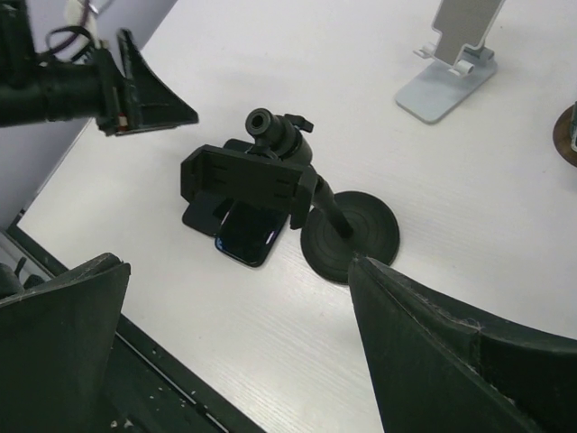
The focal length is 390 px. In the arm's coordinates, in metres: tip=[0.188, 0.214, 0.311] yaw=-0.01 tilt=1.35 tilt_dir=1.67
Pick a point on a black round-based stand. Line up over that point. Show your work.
Black round-based stand: pixel (329, 250)
Spot straight below the gripper: (358, 352)
Gap right in the picture: about -0.017 m
Gap up in the picture: about 0.109 m
Picture right, in the arm's axes = (cos(yaw), sin(yaw)) = (cos(-0.01), sin(-0.01)) = (1.000, -0.010)
Picture up, in the arm's axes = (-sin(yaw), cos(yaw)) = (0.010, 1.000)
Move = gap right * picture right + gap up * picture up = -0.017 * (1.000, -0.010) + 0.109 * (0.010, 1.000) = (-0.016, 0.109) m
Target = tip + move = (0.188, 0.214) + (-0.016, 0.109) = (0.172, 0.323) m
Length of the move = sqrt((-0.016)^2 + 0.109^2) = 0.110 m
Already lined up (within 0.02 m)? 0.110 >= 0.02, so no
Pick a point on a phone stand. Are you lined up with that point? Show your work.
Phone stand: pixel (348, 227)
Spot straight below the gripper: (358, 352)
Gap right in the picture: about 0.010 m, after correcting for the viewing angle (in raw pixels, the point is left of the landing spot)
Gap up in the picture: about 0.125 m
Picture right, in the arm's axes = (cos(yaw), sin(yaw)) = (cos(-0.01), sin(-0.01)) = (1.000, -0.010)
Picture up, in the arm's axes = (-sin(yaw), cos(yaw)) = (0.010, 1.000)
Move = gap right * picture right + gap up * picture up = 0.010 * (1.000, -0.010) + 0.125 * (0.010, 1.000) = (0.011, 0.125) m
Target = tip + move = (0.188, 0.214) + (0.011, 0.125) = (0.199, 0.339) m
Length of the move = sqrt(0.011^2 + 0.125^2) = 0.125 m
Lined up (within 0.02 m)? 0.125 >= 0.02, so no
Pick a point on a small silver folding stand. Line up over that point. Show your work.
Small silver folding stand: pixel (462, 68)
Spot straight below the gripper: (358, 352)
Gap right in the picture: about 0.156 m
Gap up in the picture: about 0.292 m
Picture right, in the arm's axes = (cos(yaw), sin(yaw)) = (cos(-0.01), sin(-0.01)) = (1.000, -0.010)
Picture up, in the arm's axes = (-sin(yaw), cos(yaw)) = (0.010, 1.000)
Move = gap right * picture right + gap up * picture up = 0.156 * (1.000, -0.010) + 0.292 * (0.010, 1.000) = (0.159, 0.290) m
Target = tip + move = (0.188, 0.214) + (0.159, 0.290) = (0.347, 0.504) m
Length of the move = sqrt(0.159^2 + 0.290^2) = 0.331 m
Already lined up (within 0.02 m)? 0.331 >= 0.02, so no
